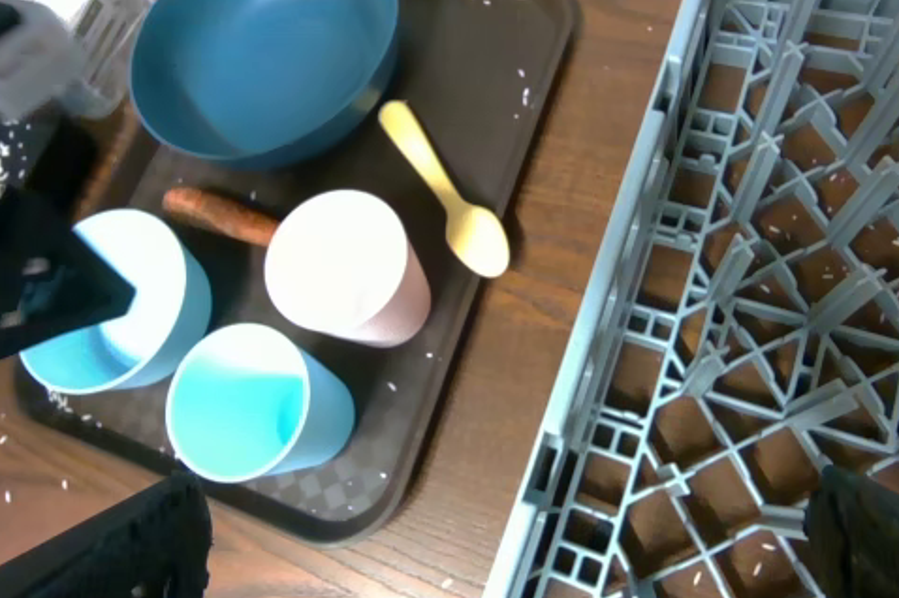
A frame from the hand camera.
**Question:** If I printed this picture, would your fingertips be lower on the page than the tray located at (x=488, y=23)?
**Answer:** Yes.

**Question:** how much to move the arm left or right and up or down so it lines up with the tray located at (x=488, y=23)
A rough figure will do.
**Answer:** I'd say 0 in to the left and 3 in up.

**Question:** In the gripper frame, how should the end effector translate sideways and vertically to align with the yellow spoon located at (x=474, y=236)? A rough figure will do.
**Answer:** The sideways and vertical offset from the gripper's axis to the yellow spoon located at (x=474, y=236) is 1 in to the left and 2 in down.

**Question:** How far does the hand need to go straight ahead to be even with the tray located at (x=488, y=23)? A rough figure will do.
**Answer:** Approximately 16 in.

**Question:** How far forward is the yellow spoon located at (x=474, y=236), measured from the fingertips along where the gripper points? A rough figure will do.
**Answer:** 11 in along the approach axis.

